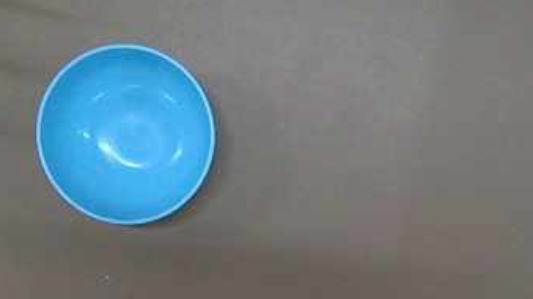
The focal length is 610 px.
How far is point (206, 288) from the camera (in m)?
0.53
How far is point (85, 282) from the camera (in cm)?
52.6
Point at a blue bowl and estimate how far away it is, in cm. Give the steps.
Location: (126, 126)
Edges: (125, 44), (125, 224)
Span in pixels = 224 - 44 = 180 px
True span: about 13.7 cm
Depth = focal length * true span / span in pixels = 610 * 13.7 / 180 = 46.4 cm
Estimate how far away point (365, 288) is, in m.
0.52
